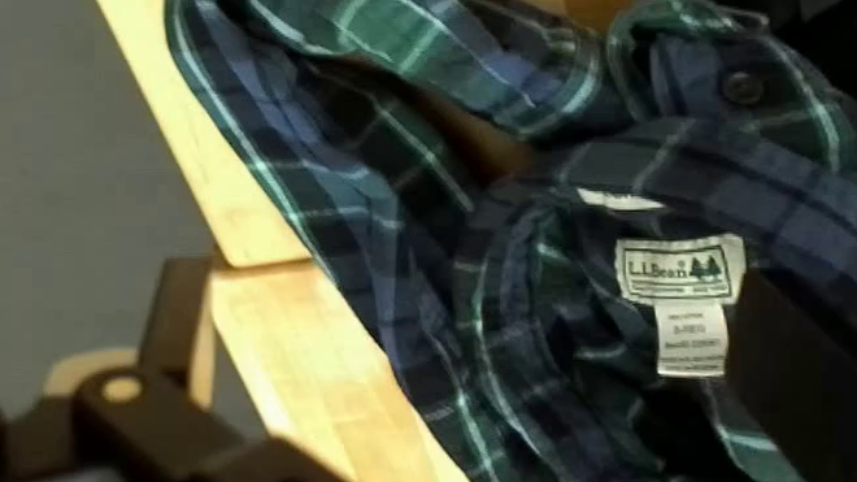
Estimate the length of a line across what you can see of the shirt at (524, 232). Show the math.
True size ≈ 17.6 cm
Edges: (375, 338), (786, 48)
Apparent size = √((786 − 375)² + (338 − 48)²) = 503 px
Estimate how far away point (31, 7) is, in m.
1.71
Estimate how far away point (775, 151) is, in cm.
27.9
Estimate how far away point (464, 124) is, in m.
0.40
